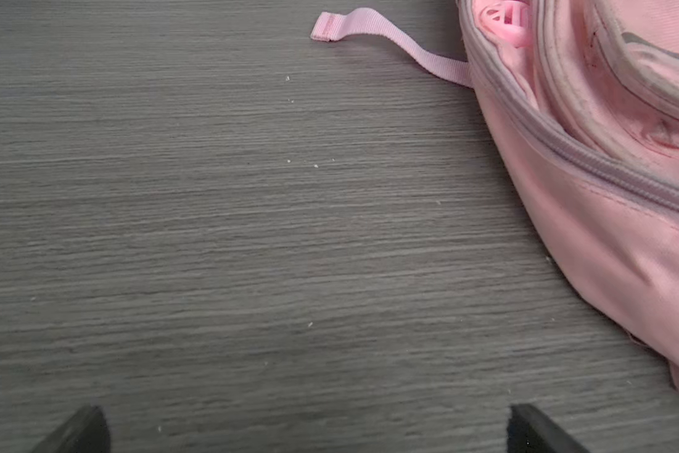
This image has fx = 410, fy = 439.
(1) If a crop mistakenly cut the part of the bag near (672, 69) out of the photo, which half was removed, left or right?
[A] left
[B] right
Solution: B
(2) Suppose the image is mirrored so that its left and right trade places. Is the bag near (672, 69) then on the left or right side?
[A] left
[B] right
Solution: A
